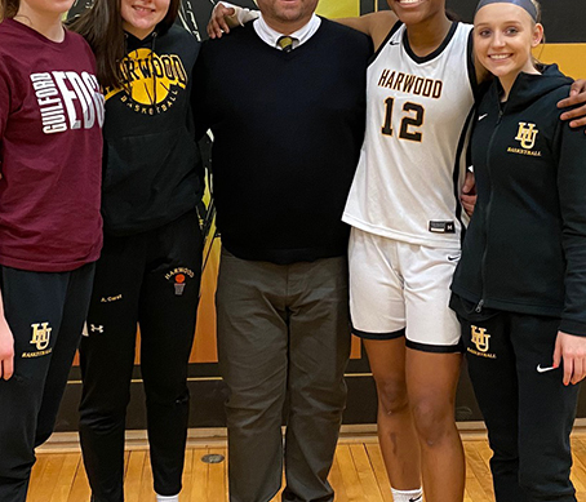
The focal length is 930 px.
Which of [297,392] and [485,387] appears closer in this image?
[485,387]

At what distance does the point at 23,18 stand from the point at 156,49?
0.44 meters

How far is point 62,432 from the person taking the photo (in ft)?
11.9

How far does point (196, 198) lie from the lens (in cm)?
259

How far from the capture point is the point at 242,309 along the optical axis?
8.61 feet

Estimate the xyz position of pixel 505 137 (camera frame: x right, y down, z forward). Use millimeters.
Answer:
(481, -258, 2120)

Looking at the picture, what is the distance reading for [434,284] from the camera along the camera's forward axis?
2.35m

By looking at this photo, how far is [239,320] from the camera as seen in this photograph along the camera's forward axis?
263cm

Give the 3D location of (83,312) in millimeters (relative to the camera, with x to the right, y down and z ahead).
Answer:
(-507, 149, 2254)

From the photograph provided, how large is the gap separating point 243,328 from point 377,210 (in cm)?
51

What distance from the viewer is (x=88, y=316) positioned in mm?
2510

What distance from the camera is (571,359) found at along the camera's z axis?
81.5 inches

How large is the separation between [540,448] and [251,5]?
205 cm

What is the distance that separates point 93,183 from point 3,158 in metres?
0.22

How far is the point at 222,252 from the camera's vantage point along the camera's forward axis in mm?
2708

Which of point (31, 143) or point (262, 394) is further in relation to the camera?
point (262, 394)

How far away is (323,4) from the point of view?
3.47m

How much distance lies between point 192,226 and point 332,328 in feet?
1.58

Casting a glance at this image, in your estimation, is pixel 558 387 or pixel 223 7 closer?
pixel 558 387

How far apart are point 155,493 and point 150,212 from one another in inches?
41.1

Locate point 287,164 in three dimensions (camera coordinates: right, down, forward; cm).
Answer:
(-2, -23, 250)
